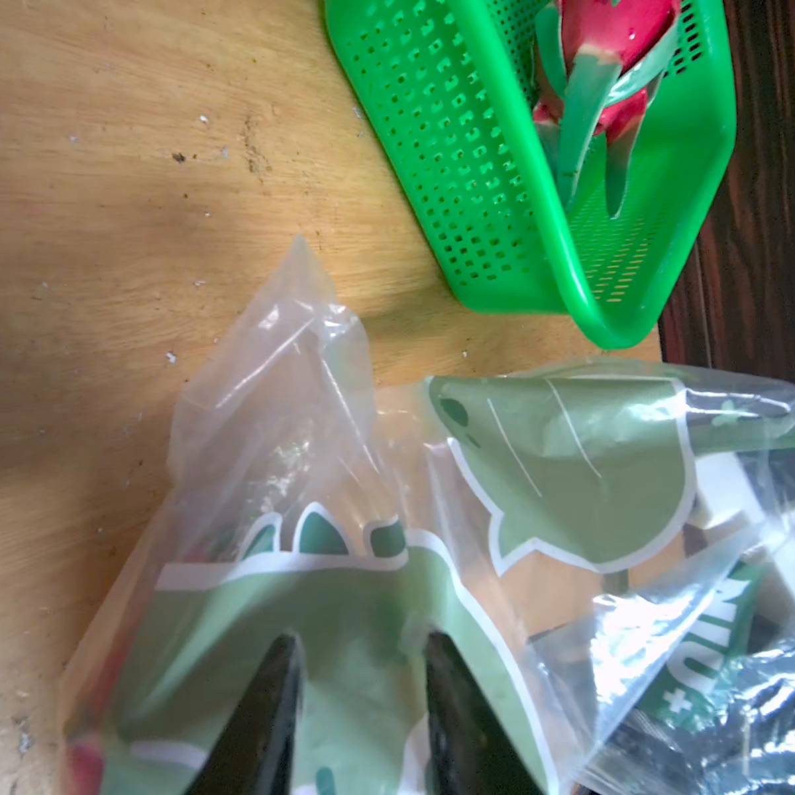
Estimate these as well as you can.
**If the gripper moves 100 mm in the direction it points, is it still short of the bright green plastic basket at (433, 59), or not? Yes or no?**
yes

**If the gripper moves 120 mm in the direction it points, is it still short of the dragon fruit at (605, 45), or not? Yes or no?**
yes

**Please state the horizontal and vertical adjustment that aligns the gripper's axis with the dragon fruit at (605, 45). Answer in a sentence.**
You'd go 162 mm to the right and 151 mm up.

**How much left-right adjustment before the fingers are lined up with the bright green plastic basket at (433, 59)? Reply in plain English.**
For the bright green plastic basket at (433, 59): 34 mm to the right.

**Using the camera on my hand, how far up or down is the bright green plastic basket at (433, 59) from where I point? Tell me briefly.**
125 mm up in the wrist view.

